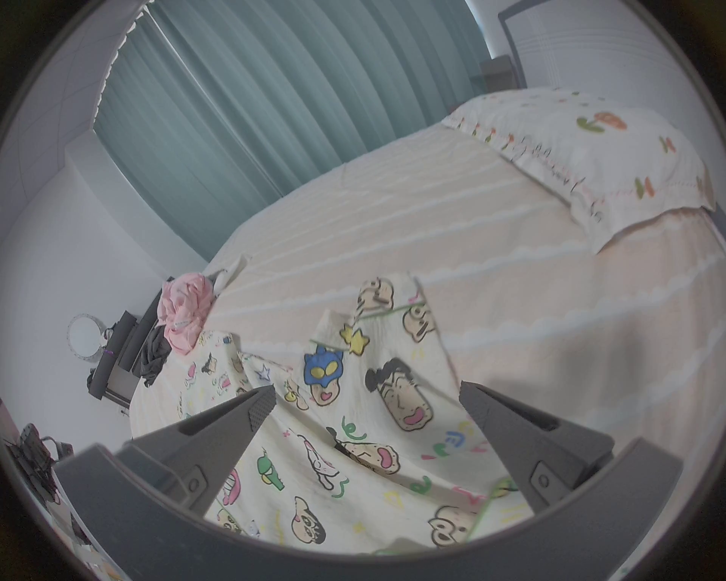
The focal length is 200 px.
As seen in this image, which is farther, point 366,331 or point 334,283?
point 334,283

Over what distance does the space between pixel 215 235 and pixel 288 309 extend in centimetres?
218.0

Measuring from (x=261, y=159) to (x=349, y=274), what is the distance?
1.461m

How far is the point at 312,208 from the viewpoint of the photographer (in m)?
0.594

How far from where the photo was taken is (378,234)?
30.2 cm

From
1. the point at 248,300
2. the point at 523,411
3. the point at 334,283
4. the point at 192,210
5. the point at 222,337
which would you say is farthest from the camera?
the point at 192,210

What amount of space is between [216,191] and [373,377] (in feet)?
6.593

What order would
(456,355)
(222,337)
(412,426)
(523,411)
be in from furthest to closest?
(222,337) > (456,355) > (412,426) > (523,411)

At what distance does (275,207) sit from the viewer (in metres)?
1.021

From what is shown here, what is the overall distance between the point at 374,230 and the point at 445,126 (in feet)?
2.131

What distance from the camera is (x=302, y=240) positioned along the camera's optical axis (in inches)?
17.56

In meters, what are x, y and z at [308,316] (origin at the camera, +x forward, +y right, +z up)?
(0.256, -0.071, -0.034)

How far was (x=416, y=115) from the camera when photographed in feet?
2.914

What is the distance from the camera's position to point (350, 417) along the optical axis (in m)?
0.134

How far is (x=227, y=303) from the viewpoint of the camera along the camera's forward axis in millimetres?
446

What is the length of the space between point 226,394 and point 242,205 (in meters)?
1.743

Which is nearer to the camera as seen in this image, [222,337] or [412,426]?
[412,426]

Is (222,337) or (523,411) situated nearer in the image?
(523,411)

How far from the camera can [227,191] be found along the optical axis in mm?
1367

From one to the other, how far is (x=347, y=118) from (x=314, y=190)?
0.639 meters

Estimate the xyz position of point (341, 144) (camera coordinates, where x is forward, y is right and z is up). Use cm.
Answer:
(105.9, -13.2, 92.6)

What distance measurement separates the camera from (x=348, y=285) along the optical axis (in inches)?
10.13

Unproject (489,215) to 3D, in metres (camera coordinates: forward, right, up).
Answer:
(0.213, 0.163, 0.097)
